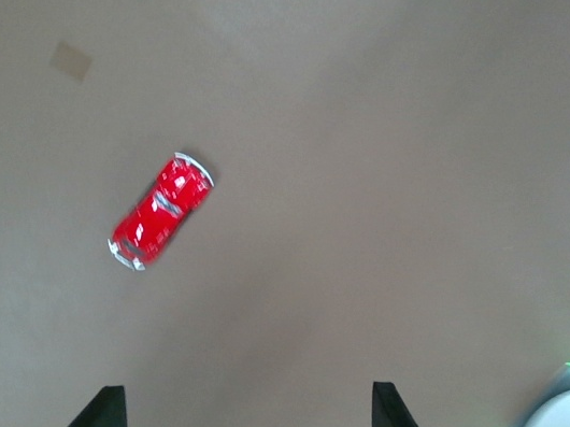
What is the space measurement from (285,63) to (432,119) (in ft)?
0.506

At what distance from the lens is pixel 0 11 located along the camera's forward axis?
341 millimetres

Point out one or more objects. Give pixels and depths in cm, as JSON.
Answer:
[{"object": "red beetle toy", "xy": [160, 211], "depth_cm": 37.7}]

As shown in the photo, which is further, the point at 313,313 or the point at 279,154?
the point at 313,313

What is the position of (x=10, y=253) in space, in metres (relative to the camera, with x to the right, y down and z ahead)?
(-0.258, 0.037, 0.382)

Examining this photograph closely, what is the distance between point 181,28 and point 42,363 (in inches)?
13.83

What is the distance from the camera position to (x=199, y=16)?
1.197 feet

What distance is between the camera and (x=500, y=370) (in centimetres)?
49.6

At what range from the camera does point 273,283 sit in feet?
1.402

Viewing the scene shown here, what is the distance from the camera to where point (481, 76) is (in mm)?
414

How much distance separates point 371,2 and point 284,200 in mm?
195

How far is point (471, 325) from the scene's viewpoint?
475 mm

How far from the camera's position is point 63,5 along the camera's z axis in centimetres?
34.7

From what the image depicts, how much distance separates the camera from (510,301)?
1.561 ft

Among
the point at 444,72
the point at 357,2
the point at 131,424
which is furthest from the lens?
the point at 131,424

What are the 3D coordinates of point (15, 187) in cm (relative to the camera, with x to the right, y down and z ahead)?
(-24.3, -2.3, 37.1)

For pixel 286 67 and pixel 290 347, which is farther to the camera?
pixel 290 347

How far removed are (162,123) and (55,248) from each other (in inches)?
6.20
